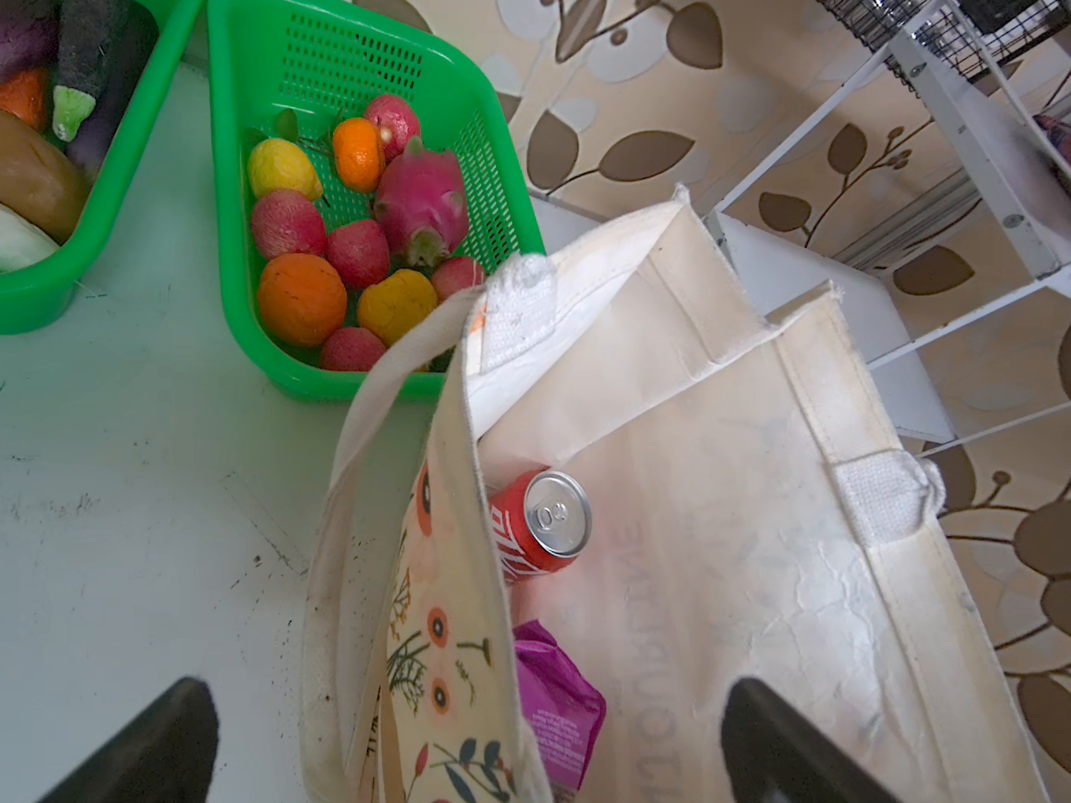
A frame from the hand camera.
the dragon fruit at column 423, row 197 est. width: 84 mm.
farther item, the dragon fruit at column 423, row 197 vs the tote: The dragon fruit.
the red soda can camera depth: 336 mm.
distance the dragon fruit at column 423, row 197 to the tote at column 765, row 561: 353 mm.
